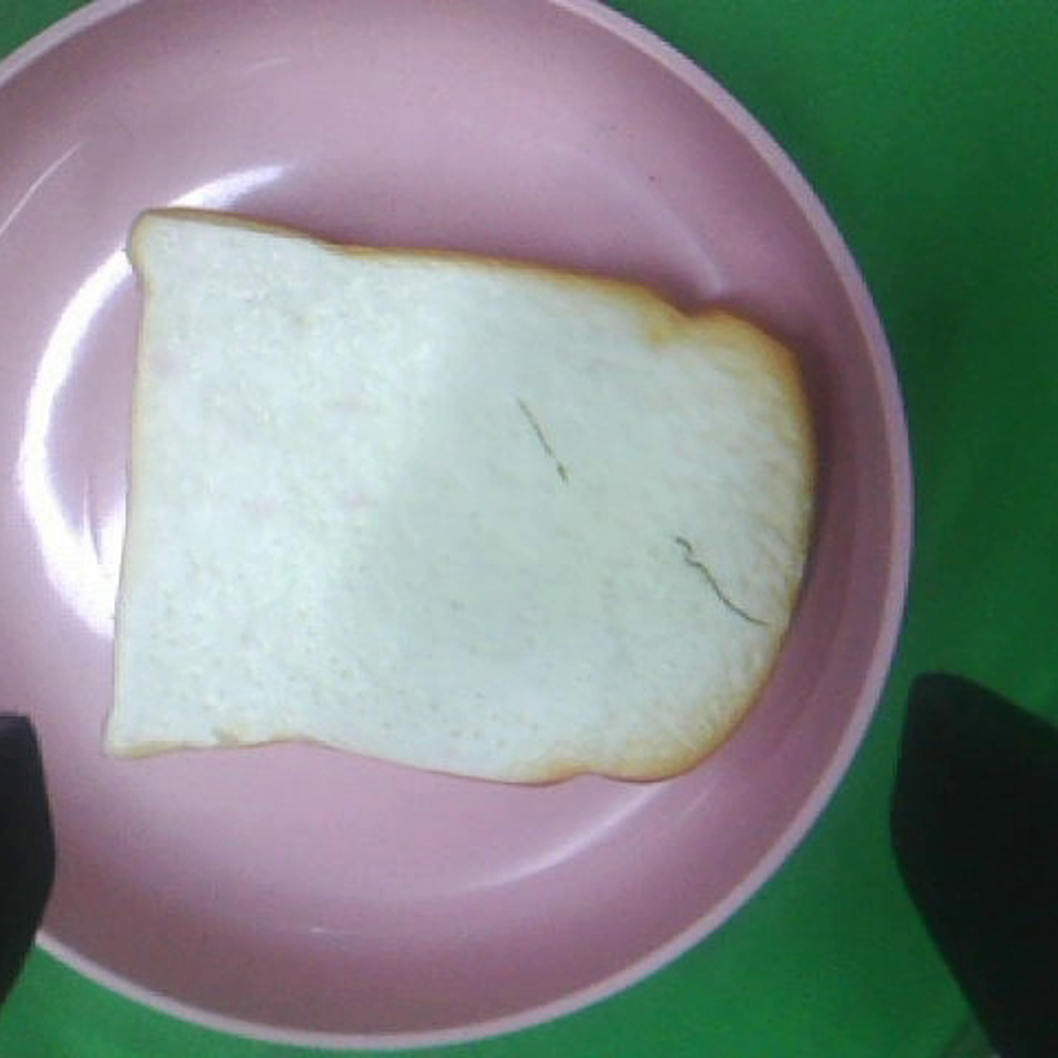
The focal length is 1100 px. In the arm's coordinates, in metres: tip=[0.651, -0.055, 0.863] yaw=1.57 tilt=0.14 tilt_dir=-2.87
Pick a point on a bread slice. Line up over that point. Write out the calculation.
Bread slice: pixel (472, 512)
Spot straight below the gripper: (457, 540)
Gap right in the image ≈ 0.003 m
Gap up in the image ≈ 0.006 m
Image right, in the arm's axes = (cos(yaw), sin(yaw)) = (cos(1.57), sin(1.57)) = (0.001, 1.000)
Image up, in the arm's axes = (-sin(yaw), cos(yaw)) = (-1.000, 0.001)
Move = gap right · image right + gap up · image up = 0.003 · (0.001, 1.000) + 0.006 · (-1.000, 0.001) = (-0.006, 0.003) m
Target = tip + move = (0.651, -0.055) + (-0.006, 0.003) = (0.645, -0.052) m
Distance to move = √((-0.006)² + 0.003²) = 0.007 m
Lined up already (within 0.02 m)? 0.007 < 0.02, so yes
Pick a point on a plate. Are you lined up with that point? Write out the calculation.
Plate: pixel (305, 893)
Spot straight below the gripper: (457, 540)
Gap right in the image ≈ -0.032 m
Gap up in the image ≈ -0.081 m
Image right, in the arm's axes = (cos(yaw), sin(yaw)) = (cos(1.57), sin(1.57)) = (0.001, 1.000)
Image up, in the arm's axes = (-sin(yaw), cos(yaw)) = (-1.000, 0.001)
Move = gap right · image right + gap up · image up = -0.032 · (0.001, 1.000) + (-0.081) · (-1.000, 0.001) = (0.081, -0.032) m
Target = tip + move = (0.651, -0.055) + (0.081, -0.032) = (0.732, -0.087) m
Distance to move = √(0.081² + (-0.032)²) = 0.087 m
Lined up (within 0.02 m)? 0.087 ≥ 0.02, so no
